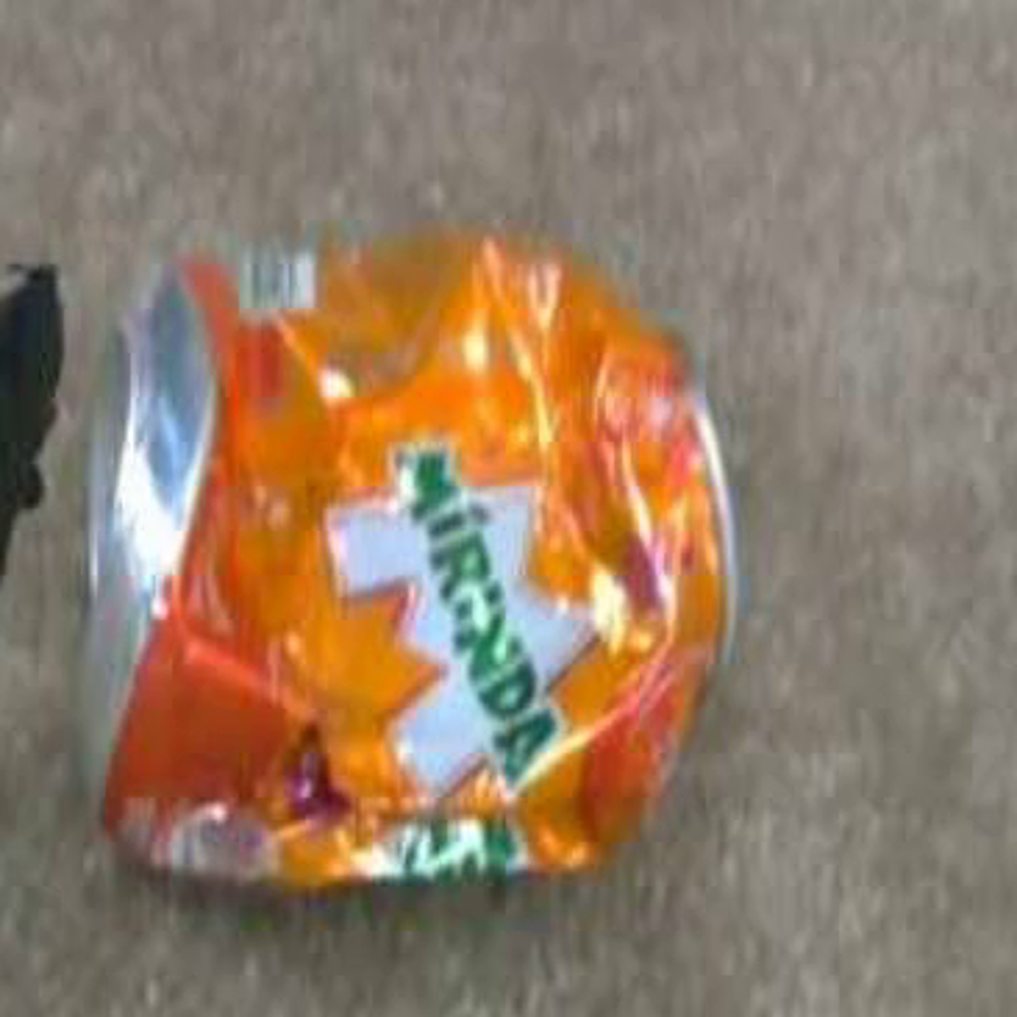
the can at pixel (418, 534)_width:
0.10 metres
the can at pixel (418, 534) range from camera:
0.22 metres
